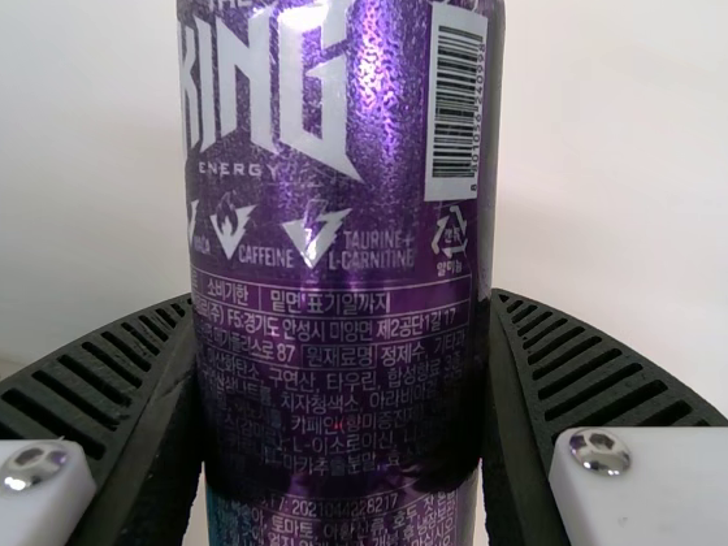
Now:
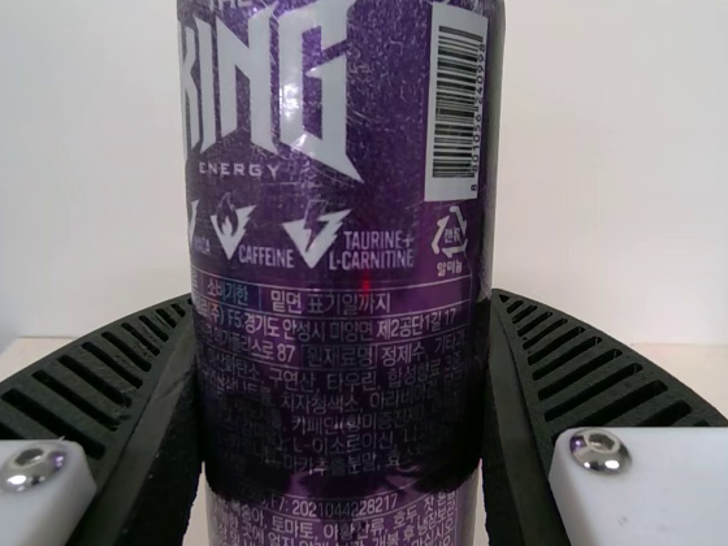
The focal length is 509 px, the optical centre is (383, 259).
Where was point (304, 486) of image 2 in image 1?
moved
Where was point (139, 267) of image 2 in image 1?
hidden
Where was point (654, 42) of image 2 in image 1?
out of view
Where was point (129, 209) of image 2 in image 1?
hidden
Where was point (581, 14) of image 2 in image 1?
[692, 264]
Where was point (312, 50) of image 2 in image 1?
moved
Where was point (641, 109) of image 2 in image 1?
[710, 317]
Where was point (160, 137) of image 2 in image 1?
hidden
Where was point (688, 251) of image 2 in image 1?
[707, 390]
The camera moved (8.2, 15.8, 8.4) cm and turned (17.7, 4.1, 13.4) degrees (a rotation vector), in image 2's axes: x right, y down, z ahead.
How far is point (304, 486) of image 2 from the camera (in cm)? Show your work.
In image 1: it moved, so can't triangulate
Depth: about 8.3 cm
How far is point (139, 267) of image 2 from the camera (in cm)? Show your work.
In image 1: hidden, so can't triangulate
Depth: about 25.2 cm
